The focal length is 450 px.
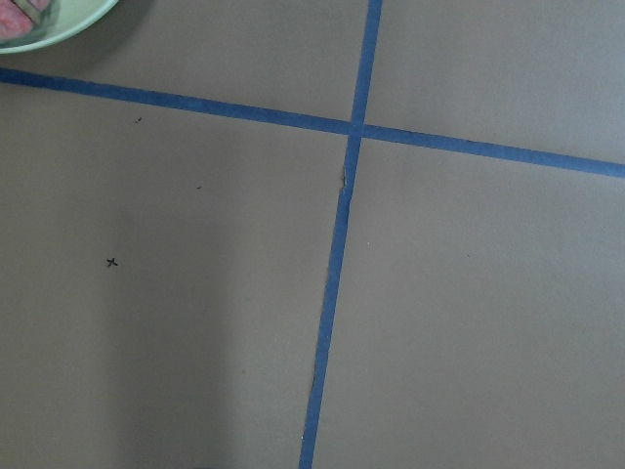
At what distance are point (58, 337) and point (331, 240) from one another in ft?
0.705

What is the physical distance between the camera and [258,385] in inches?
13.55

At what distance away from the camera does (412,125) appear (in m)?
0.336

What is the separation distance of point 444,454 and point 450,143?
9.57 inches

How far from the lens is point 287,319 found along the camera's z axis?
13.46 inches

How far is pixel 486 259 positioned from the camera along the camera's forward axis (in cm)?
34.7

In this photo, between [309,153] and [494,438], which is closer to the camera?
[309,153]

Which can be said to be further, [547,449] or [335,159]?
[547,449]

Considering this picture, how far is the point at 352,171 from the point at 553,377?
0.748 feet

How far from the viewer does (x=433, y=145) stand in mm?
338

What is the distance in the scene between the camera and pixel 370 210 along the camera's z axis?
0.339 metres

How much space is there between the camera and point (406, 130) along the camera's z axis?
0.336m

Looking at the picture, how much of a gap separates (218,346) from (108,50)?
22.9 cm

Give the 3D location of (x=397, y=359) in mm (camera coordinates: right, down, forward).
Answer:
(65, 97, 349)

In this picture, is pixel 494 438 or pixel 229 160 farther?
pixel 494 438

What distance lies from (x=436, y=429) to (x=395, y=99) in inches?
10.10

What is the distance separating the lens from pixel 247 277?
13.31 inches

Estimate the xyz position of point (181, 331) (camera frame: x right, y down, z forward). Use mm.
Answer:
(-99, 74, 338)

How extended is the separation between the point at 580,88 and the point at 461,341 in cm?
21.3

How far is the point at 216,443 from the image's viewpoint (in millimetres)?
345

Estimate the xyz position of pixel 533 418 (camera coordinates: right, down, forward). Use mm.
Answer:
(175, 147, 358)
